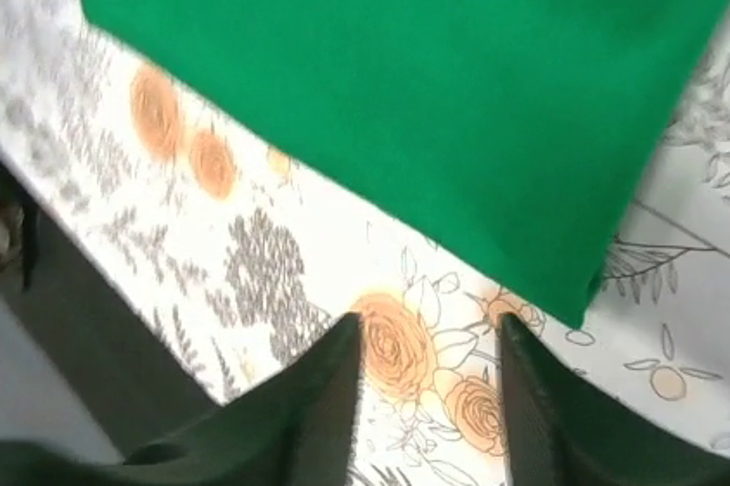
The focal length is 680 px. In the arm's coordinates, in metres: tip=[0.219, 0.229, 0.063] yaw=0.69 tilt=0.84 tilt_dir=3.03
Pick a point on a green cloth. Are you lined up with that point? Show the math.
Green cloth: pixel (462, 14)
Going straight down, the gripper lands at: (531, 271)
Error right in the picture ≈ -0.021 m
Error up in the picture ≈ 0.065 m
Picture right, in the arm's axes = (cos(yaw), sin(yaw)) = (cos(0.69), sin(0.69)) = (0.771, 0.637)
Picture up, in the arm's axes = (-sin(yaw), cos(yaw)) = (-0.637, 0.771)
Move = error right · picture right + error up · picture up = -0.021 · (0.771, 0.637) + 0.065 · (-0.637, 0.771) = (-0.058, 0.037) m
Goal = tip + move = (0.219, 0.229) + (-0.058, 0.037) = (0.161, 0.266) m
Distance to move = √((-0.058)² + 0.037²) = 0.069 m
Lined up (within 0.02 m)? 0.069 ≥ 0.02, so no
